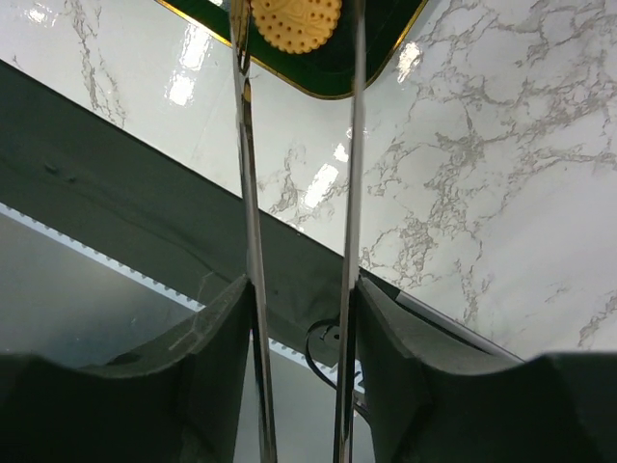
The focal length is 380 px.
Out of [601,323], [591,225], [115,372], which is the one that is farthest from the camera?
[601,323]

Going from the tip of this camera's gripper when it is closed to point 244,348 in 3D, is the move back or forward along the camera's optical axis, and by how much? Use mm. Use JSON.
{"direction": "back", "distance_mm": 21}

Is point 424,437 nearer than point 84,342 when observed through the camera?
Yes

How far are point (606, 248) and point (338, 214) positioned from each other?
0.615 ft

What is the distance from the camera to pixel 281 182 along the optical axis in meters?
0.266

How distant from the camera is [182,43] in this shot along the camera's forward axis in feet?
0.735

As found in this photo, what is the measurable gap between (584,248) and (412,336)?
24.5cm

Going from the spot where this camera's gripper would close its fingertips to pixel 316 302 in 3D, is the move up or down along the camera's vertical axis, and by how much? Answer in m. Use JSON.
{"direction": "down", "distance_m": 0.038}

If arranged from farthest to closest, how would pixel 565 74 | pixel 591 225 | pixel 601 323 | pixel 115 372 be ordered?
1. pixel 601 323
2. pixel 591 225
3. pixel 565 74
4. pixel 115 372

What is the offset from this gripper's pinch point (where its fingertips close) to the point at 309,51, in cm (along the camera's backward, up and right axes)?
(-5.6, 11.9, 0.4)

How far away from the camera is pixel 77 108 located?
0.255m

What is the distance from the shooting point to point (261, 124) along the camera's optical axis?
245 mm

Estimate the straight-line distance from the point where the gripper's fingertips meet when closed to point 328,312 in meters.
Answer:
0.179

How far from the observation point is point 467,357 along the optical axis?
2.78 inches

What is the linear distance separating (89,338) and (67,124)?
23.3 cm

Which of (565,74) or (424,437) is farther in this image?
(565,74)

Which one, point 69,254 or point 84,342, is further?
point 84,342

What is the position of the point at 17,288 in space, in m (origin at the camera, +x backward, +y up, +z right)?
(-0.363, -0.055, -0.281)

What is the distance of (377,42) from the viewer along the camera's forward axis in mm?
204

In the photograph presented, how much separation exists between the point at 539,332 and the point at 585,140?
16.4 centimetres

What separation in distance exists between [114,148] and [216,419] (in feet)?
0.772

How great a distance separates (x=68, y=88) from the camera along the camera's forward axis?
248 mm

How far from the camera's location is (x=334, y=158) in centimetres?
25.1

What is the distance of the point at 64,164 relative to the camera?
27.7 centimetres

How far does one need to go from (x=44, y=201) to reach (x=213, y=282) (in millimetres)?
147

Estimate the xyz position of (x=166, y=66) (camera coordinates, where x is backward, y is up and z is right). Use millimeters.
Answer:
(-233, 103, -87)

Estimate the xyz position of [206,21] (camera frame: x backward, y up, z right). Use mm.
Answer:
(-199, 112, -53)
